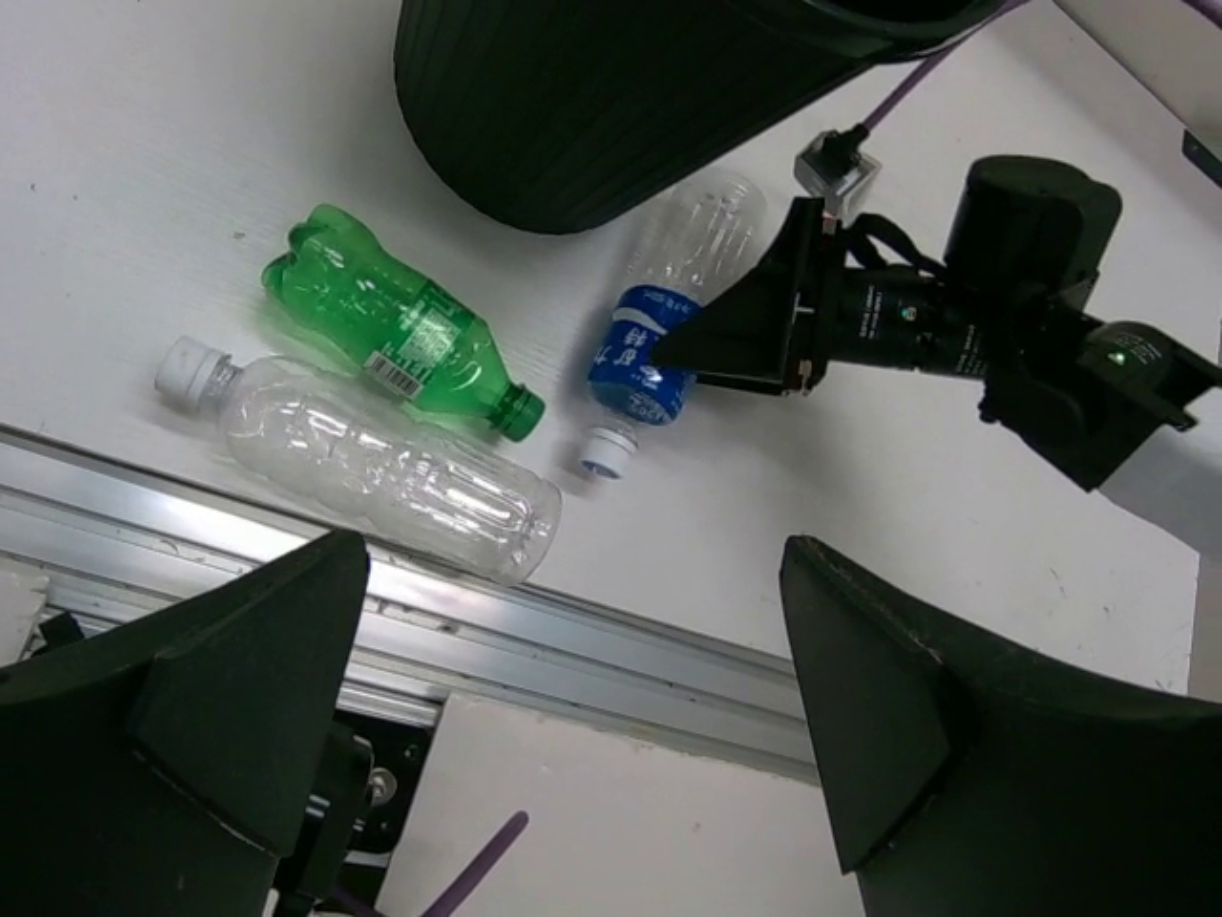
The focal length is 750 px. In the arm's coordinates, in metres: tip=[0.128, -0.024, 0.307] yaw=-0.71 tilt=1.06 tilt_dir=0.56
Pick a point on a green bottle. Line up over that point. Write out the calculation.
Green bottle: at (392, 335)
Spot straight below the gripper: (337, 541)
Error right in the image ≈ 0.014 m
Error up in the image ≈ 0.105 m
Image right, in the arm's axes = (cos(yaw), sin(yaw)) = (cos(-0.71), sin(-0.71)) = (0.758, -0.652)
Image up, in the arm's axes = (-sin(yaw), cos(yaw)) = (0.652, 0.758)
Move = error right · image right + error up · image up = 0.014 · (0.758, -0.652) + 0.105 · (0.652, 0.758) = (0.079, 0.070) m
New position = tip + move = (0.128, -0.024) + (0.079, 0.070) = (0.207, 0.046) m
Distance to move = √(0.079² + 0.070²) = 0.106 m
Lined up before moving (within 0.02 m)? 0.106 ≥ 0.02, so no
